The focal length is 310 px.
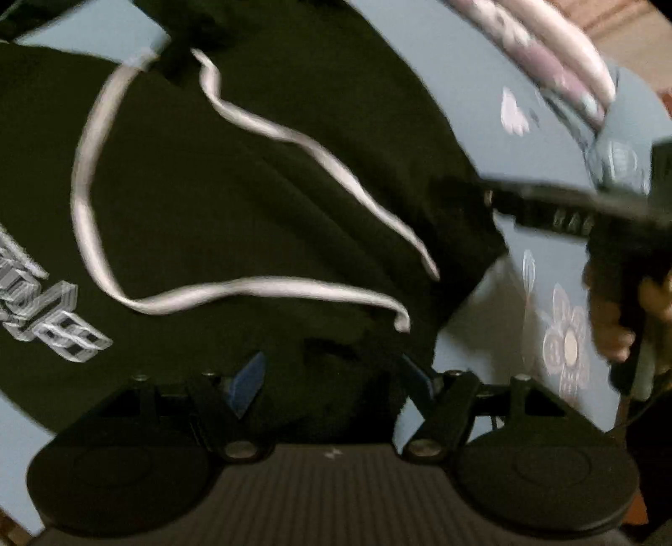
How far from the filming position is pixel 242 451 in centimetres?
6.2

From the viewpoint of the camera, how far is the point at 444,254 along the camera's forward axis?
234 mm

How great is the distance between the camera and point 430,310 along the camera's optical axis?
0.748 ft

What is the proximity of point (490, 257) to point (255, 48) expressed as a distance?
27.8 cm

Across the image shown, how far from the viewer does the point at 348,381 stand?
0.613 ft

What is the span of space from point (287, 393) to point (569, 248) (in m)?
0.45

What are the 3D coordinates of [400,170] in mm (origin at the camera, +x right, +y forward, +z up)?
(51, 235, 93)

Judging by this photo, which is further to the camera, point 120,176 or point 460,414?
point 120,176

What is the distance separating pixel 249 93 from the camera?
20.1 centimetres

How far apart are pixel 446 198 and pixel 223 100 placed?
7.61 inches

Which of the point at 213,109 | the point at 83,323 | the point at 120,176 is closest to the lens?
the point at 83,323

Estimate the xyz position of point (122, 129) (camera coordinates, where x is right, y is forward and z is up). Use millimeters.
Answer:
(-146, 158, 107)

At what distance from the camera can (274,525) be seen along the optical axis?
41mm

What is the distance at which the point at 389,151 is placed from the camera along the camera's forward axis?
9.35 inches

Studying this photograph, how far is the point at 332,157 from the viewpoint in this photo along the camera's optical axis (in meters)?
0.21

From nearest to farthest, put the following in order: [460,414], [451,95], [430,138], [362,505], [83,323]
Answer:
[362,505]
[460,414]
[83,323]
[430,138]
[451,95]

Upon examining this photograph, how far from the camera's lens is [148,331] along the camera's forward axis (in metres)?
0.15

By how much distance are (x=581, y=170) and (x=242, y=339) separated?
73.9cm

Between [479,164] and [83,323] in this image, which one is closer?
[83,323]

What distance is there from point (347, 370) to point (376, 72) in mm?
280

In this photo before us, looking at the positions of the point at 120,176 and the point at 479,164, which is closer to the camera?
the point at 120,176

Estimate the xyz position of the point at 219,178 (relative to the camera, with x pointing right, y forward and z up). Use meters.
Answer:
(-0.074, 0.181, 0.068)

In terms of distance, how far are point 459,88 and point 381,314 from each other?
0.34 metres
